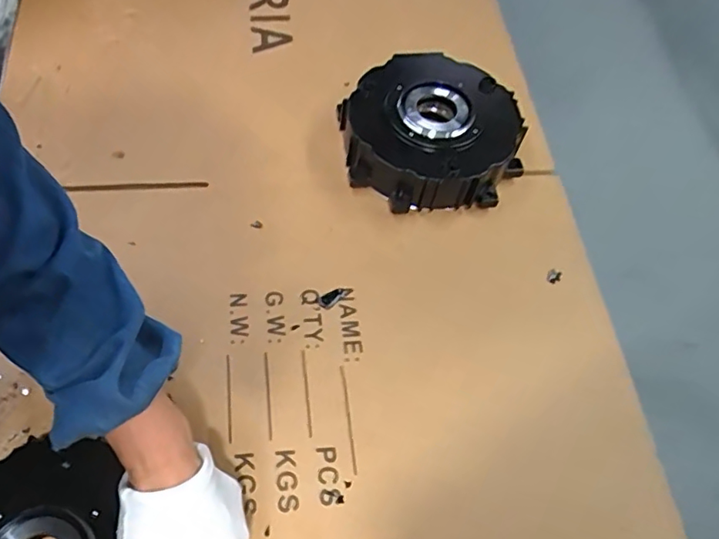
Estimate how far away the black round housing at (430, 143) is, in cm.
56.7
